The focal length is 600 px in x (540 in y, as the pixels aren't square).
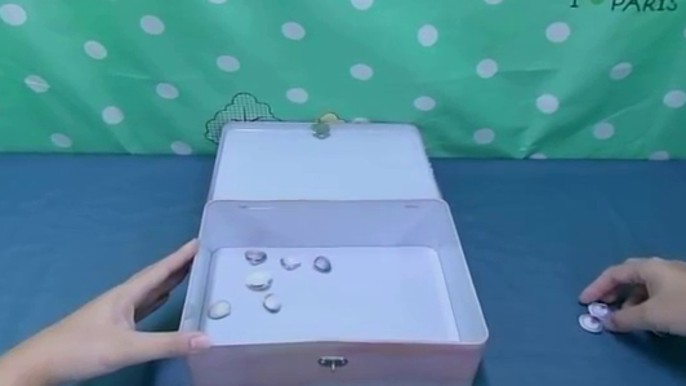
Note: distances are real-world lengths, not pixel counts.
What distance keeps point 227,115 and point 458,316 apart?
14.53 inches

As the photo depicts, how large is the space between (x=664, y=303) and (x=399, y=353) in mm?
229

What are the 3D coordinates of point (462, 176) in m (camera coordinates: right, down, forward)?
(0.150, -0.024, 0.775)

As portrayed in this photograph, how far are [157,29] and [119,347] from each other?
371 mm

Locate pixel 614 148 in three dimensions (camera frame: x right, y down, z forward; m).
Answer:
(0.350, -0.066, 0.799)

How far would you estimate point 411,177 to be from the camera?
2.184ft

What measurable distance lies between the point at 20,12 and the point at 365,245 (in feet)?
1.544

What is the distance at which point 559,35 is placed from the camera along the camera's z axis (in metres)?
0.696

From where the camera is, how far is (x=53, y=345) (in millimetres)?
430

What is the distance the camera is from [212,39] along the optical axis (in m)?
0.648

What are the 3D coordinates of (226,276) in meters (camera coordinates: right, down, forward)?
(-0.118, 0.092, 0.621)

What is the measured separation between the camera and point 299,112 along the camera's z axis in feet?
2.440

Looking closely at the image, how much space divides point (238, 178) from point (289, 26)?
194 mm

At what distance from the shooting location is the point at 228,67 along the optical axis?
2.225 feet

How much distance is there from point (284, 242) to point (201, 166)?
0.669 ft

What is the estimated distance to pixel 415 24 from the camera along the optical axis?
0.666 m

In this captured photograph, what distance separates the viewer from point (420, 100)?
0.732 metres

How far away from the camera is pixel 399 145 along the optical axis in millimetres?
723
